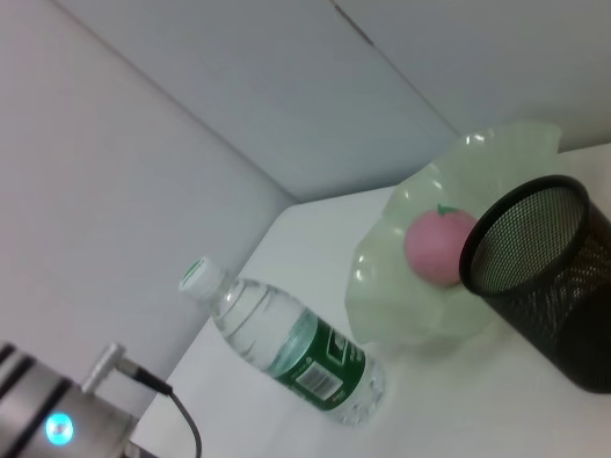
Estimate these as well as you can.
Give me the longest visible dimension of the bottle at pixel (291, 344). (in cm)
Approximately 18.3 cm.
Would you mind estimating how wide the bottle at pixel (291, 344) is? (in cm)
Probably around 5.8 cm.
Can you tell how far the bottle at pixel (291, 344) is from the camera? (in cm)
I'd estimate 51.4 cm.
